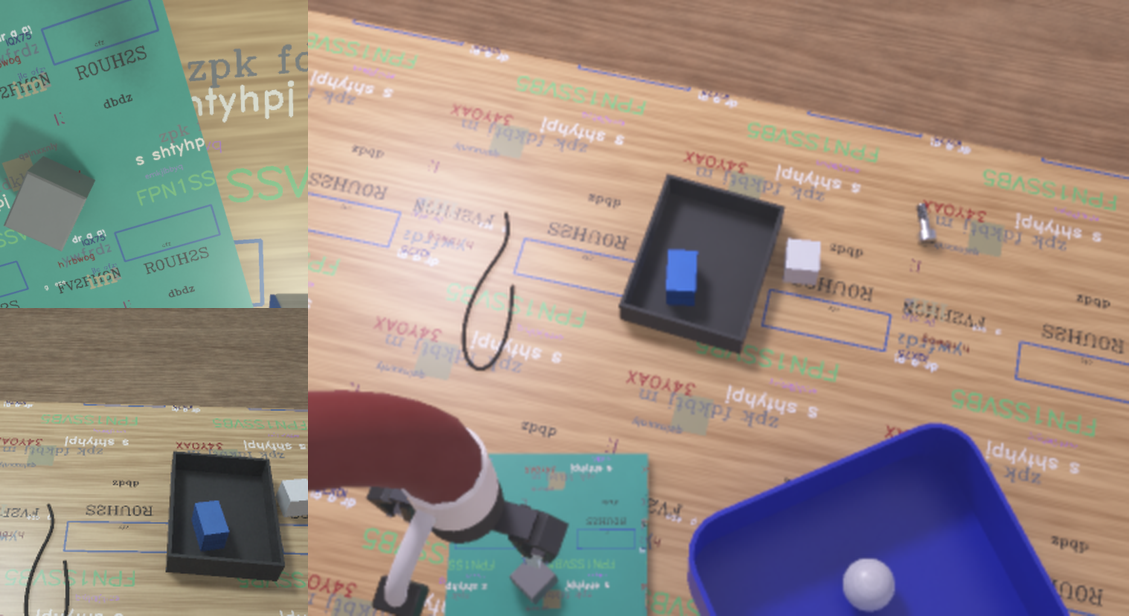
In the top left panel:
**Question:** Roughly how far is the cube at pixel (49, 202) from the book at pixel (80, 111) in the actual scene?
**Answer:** 4.5 cm

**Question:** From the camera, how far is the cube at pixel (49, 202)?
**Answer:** 17.5 cm

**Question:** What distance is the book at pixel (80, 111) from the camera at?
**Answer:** 19.3 cm

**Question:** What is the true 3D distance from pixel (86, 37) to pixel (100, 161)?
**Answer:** 5.7 cm

